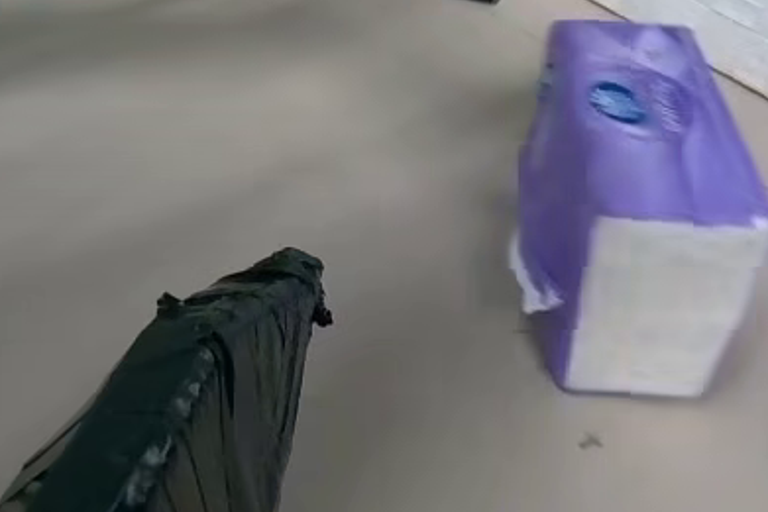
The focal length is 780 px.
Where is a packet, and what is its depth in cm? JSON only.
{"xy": [643, 204], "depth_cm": 23.2}
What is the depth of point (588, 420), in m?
0.27
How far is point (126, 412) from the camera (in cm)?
6.2
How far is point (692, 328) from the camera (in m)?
0.26
